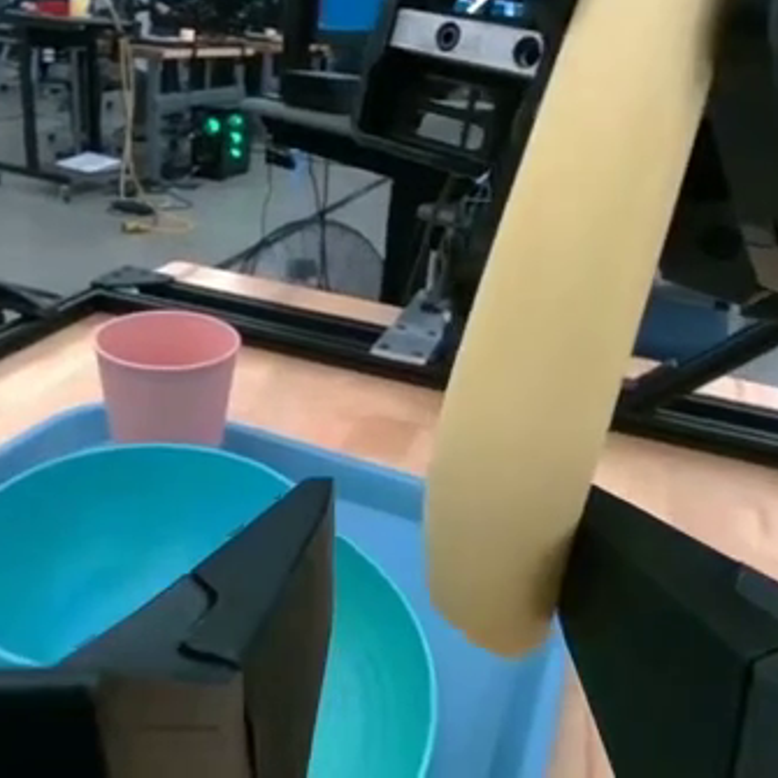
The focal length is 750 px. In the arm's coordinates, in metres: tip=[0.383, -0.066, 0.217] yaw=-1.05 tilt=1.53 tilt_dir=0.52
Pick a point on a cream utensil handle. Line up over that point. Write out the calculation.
Cream utensil handle: pixel (570, 270)
Going straight down, the gripper lands at: (431, 498)
Gap right in the image ≈ 0.006 m
Gap up in the image ≈ -0.016 m, ignoring height (the point only appears above the landing spot because of the viewpoint)
Image right, in the arm's axes = (cos(yaw), sin(yaw)) = (cos(-1.05), sin(-1.05)) = (0.498, -0.867)
Image up, in the arm's axes = (-sin(yaw), cos(yaw)) = (0.867, 0.498)
Move = gap right · image right + gap up · image up = 0.006 · (0.498, -0.867) + (-0.016) · (0.867, 0.498) = (-0.011, -0.013) m
Target = tip + move = (0.383, -0.066) + (-0.011, -0.013) = (0.372, -0.079) m
Length of the move = √((-0.011)² + (-0.013)²) = 0.017 m
Lined up before moving (within 0.02 m)? 0.017 < 0.02, so yes
